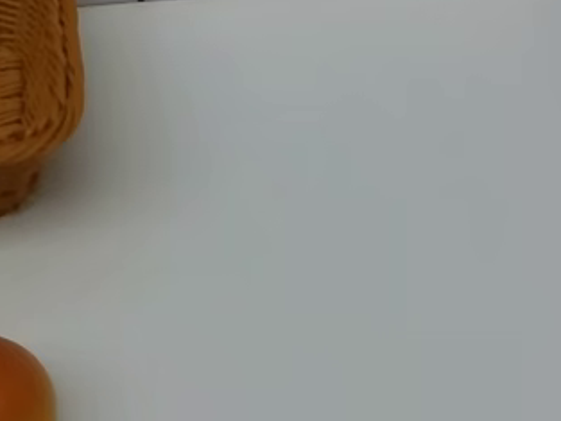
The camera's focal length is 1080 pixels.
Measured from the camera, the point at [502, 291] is 52 cm away.
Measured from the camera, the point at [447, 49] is 67 cm away.
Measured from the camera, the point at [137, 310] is 50 cm away.
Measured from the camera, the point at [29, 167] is 51 cm away.
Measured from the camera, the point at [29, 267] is 52 cm away.
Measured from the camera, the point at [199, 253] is 53 cm away.
